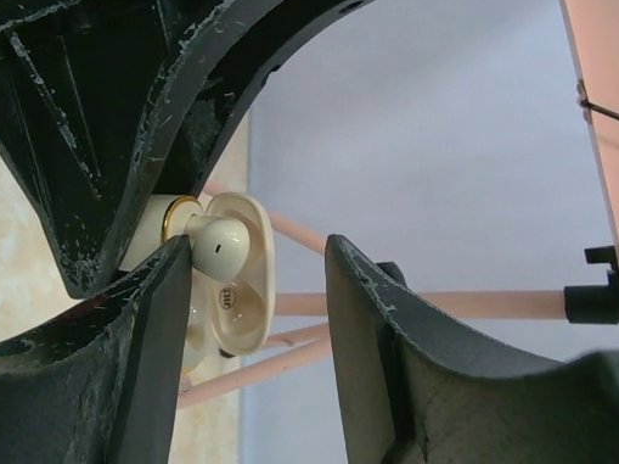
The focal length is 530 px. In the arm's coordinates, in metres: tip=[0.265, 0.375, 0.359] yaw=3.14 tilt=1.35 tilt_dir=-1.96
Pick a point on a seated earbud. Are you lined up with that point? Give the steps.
Seated earbud: at (219, 235)
Going straight down, the gripper lands at: (237, 249)
Offset right in the image ≈ -0.005 m
Offset up in the image ≈ 0.003 m
Image right, in the arm's axes = (cos(yaw), sin(yaw)) = (cos(3.14), sin(3.14)) = (-1.000, 0.002)
Image up, in the arm's axes = (-sin(yaw), cos(yaw)) = (-0.002, -1.000)
Move = offset right × image right + offset up × image up = -0.005 × (-1.000, 0.002) + 0.003 × (-0.002, -1.000) = (0.005, -0.003) m
New position = tip + move = (0.265, 0.375) + (0.005, -0.003) = (0.270, 0.372) m
Distance to move = √(0.005² + (-0.003)²) = 0.006 m
Lined up (within 0.02 m)? 0.006 < 0.02, so yes
